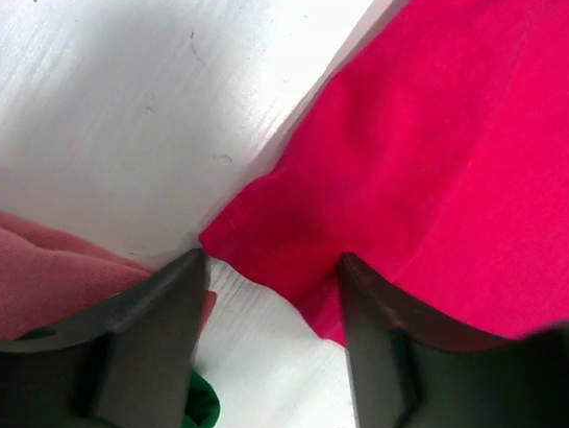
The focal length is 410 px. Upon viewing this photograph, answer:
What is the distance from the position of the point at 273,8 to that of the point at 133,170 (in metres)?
0.069

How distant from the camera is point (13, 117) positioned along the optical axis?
0.391ft

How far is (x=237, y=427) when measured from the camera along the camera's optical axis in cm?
19.1

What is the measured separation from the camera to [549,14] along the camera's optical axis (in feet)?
0.506

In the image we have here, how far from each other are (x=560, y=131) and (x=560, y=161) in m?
0.015

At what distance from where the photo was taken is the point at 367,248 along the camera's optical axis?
0.167 meters

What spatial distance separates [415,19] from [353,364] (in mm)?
115

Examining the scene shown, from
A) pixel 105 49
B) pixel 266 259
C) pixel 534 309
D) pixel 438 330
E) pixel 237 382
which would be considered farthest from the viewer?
pixel 534 309

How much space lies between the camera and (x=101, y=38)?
0.118 meters

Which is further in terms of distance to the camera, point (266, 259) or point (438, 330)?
point (266, 259)

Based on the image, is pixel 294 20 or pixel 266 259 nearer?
pixel 294 20

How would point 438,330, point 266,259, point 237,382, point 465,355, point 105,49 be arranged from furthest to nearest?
point 237,382 → point 266,259 → point 105,49 → point 438,330 → point 465,355

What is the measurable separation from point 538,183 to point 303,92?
0.403 feet

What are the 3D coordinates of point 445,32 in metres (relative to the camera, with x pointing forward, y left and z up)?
(0.142, -0.057, 0.064)

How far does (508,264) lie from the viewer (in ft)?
0.656

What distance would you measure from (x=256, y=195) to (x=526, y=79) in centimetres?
12.1

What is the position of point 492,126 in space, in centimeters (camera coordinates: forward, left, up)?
(16.7, -8.6, 3.6)

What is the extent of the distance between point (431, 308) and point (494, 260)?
0.408 feet

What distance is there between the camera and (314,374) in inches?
7.60

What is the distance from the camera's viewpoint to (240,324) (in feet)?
0.557

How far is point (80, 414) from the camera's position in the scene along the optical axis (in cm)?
6.2

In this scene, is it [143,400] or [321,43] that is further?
[321,43]

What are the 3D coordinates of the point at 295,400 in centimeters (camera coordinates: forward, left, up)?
(19.6, -0.5, -9.0)
